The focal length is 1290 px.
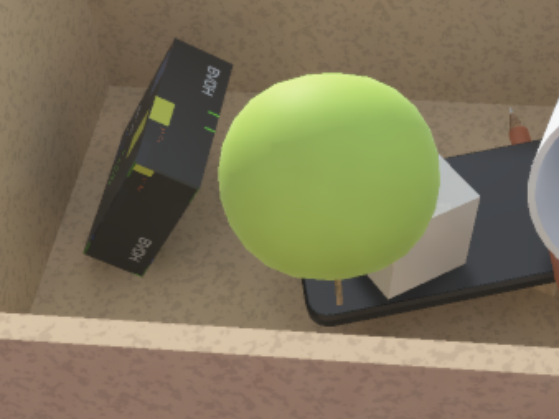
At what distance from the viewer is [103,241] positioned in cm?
60.5

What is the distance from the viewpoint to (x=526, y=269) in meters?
0.551

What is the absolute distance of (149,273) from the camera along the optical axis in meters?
0.623

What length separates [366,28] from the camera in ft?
2.153

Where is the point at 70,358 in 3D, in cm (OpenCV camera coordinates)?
(-6.3, 4.5, 39.3)

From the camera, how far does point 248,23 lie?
0.667 meters

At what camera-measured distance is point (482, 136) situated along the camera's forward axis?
664mm

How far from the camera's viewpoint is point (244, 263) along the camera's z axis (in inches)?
24.46

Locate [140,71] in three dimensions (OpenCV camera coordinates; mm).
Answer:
(-74, -74, 705)

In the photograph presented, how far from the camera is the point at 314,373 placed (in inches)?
14.93

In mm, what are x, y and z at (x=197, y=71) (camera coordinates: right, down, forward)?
(-38, -64, 608)

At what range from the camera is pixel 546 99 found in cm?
67.1

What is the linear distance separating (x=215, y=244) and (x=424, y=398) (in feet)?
0.868
